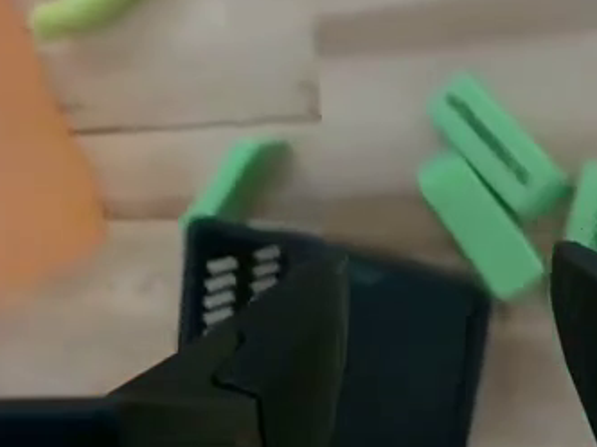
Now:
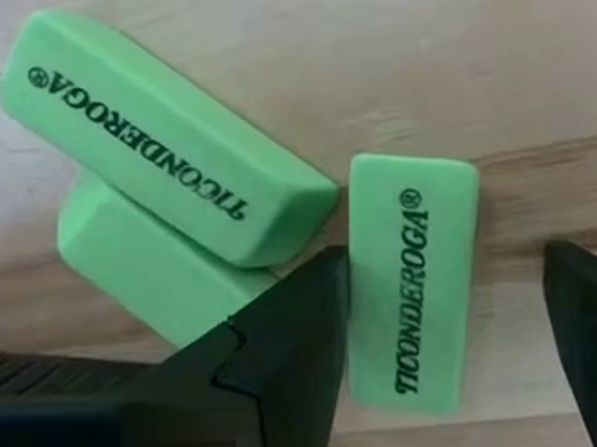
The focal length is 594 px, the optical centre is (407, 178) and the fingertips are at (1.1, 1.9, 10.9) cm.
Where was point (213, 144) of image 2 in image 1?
[524, 148]
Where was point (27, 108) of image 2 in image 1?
[441, 114]
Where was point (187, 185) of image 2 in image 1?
[505, 164]
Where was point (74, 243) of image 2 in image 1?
[429, 188]
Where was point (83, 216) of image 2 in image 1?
[443, 173]
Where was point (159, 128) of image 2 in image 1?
[501, 135]
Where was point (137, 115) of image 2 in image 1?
[493, 127]
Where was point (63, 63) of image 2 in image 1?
[467, 97]
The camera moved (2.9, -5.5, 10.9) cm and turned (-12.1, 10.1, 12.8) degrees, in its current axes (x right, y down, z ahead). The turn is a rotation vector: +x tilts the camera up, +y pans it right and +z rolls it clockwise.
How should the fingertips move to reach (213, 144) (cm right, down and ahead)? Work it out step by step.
In image 1: (524, 148)
Lens distortion: small
Without the rotation = (524, 148) rotated by (12.1, -10.1, -12.8) degrees = (397, 7)
Shift in x = 397 - 213 = 184 px
Pixels from centre = 397 - 407 = -10 px
Depth = (focal length * move right - pixels from centre * move ahead) / shift = (594 * 2.9 - (-10) * 10.9) / 184 = (1722.6 - (-109)) / 184 = 1831.6 / 184 = 10.0 cm
Right of the camera = (x - centre x) * depth / focal length = (213 - 407) * 10.0 / 594 = -3.3 cm
Down from the camera = (y - centre y) * depth / focal length = (144 - 178) * 10.0 / 594 = -0.6 cm
From the fingertips = (right, down, depth) - fingertips = (-3.3, -0.6, 10.0) - (1.1, 1.9, 10.9) = (-4.4, -2.5, -0.9) cm
Between the fingers? no
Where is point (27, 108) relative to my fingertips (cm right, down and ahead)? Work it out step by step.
In image 1: (441, 114)
Lens distortion: small
Without the rotation = (441, 114) rotated by (12.1, -10.1, -12.8) degrees = (305, -12)
Shift in x = 305 - 27 = 278 px
Pixels from centre = 305 - 407 = -102 px
Depth = (focal length * move right - pixels from centre * move ahead) / shift = (594 * 2.9 - (-102) * 10.9) / 278 = (1722.6 - (-1111.8)) / 278 = 2834.4 / 278 = 10.2 cm
Right of the camera = (x - centre x) * depth / focal length = (27 - 407) * 10.2 / 594 = -6.5 cm
Down from the camera = (y - centre y) * depth / focal length = (108 - 178) * 10.2 / 594 = -1.2 cm
From the fingertips = (right, down, depth) - fingertips = (-6.5, -1.2, 10.2) - (1.1, 1.9, 10.9) = (-7.6, -3.1, -0.7) cm
Between the fingers? no
